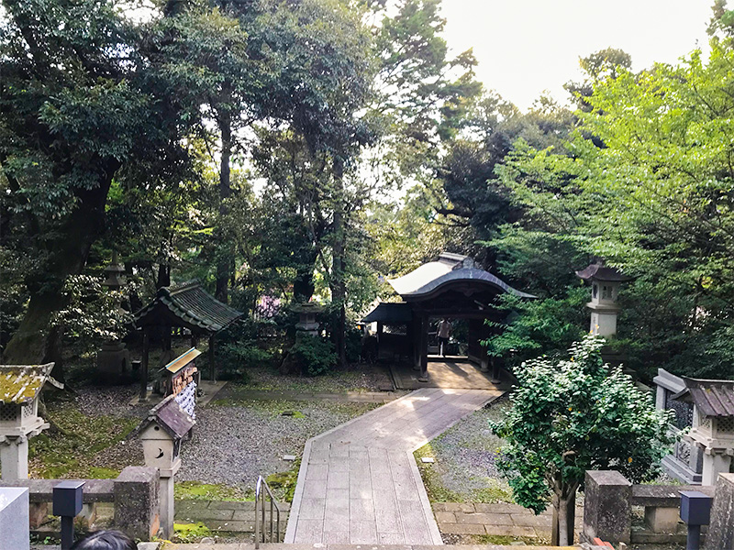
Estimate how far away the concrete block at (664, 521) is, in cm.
530.9
